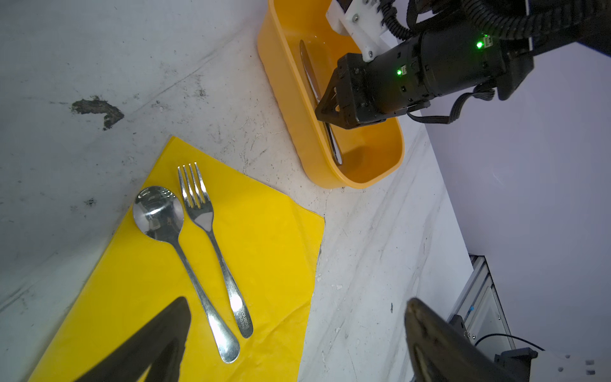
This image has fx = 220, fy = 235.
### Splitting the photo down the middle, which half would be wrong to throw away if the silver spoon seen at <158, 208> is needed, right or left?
left

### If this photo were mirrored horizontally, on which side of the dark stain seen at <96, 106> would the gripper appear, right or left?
left

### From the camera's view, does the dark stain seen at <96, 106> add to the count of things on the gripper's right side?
no

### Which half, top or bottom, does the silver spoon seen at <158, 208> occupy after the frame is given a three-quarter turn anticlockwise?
top

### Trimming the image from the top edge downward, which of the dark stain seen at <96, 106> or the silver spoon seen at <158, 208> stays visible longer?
the silver spoon

